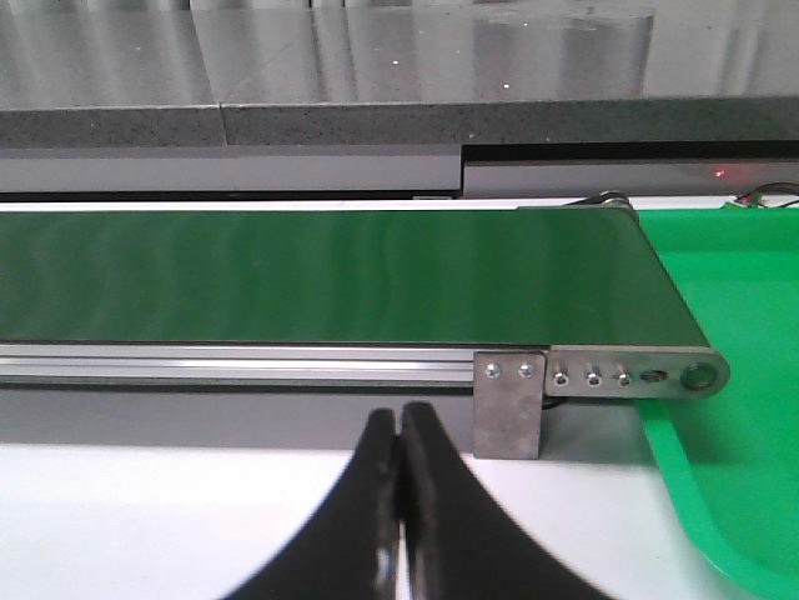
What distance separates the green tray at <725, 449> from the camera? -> 0.317 metres
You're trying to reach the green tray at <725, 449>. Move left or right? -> Right
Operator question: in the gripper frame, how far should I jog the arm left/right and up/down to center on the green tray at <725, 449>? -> Right 0.165 metres, down 0.119 metres
